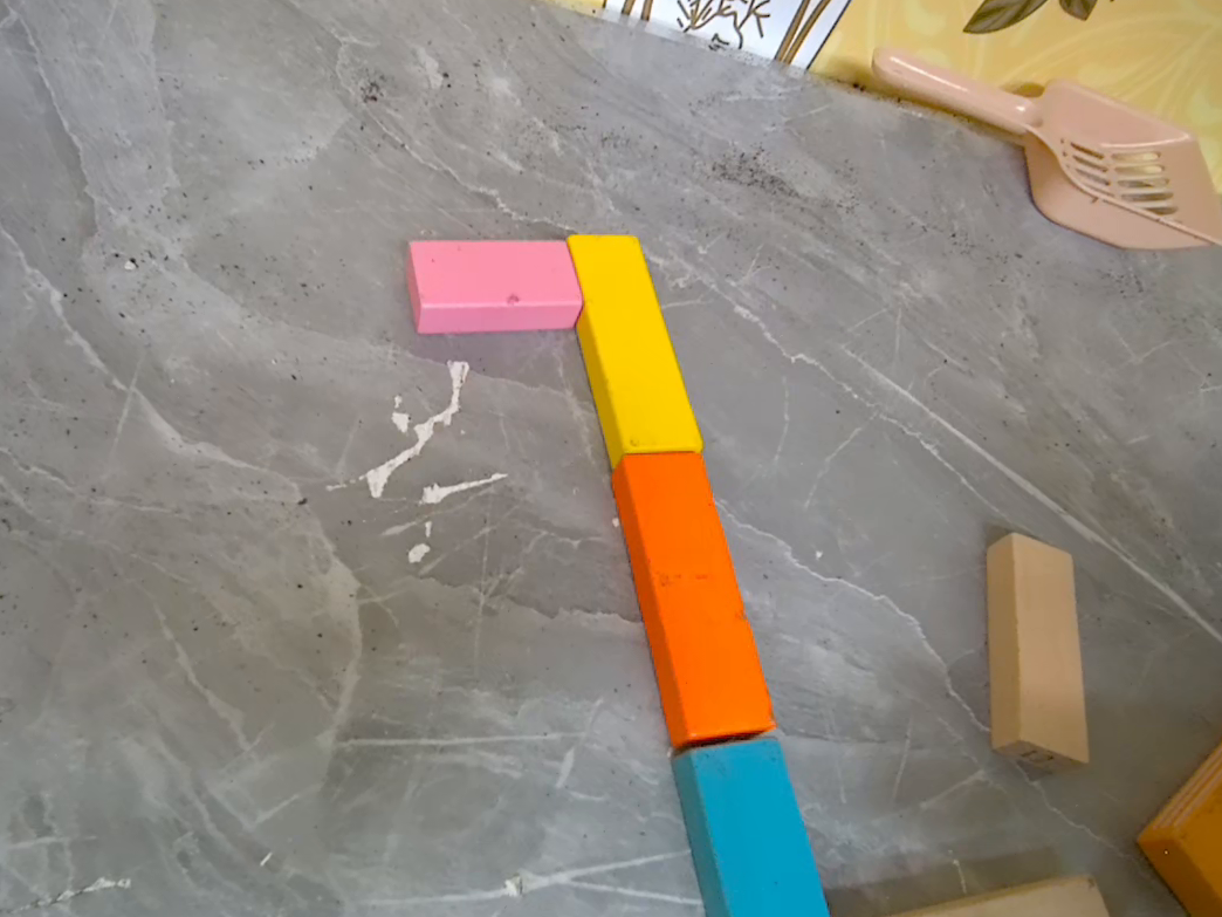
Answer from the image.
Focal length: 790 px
What is the longest dimension of the orange block near (671,521) in cm? Roughly is fine. Digits only. -> 9
How wide is the pink bar near (484,287), for grasping purposes in cm? Roughly is fine. Digits only. -> 3
I need the length of the pink bar near (484,287). Measure in cm. Roughly is fine. Digits only. -> 6
Let's figure out how wide the orange block near (671,521) is. Measure in cm. Roughly is fine. Digits only. -> 3
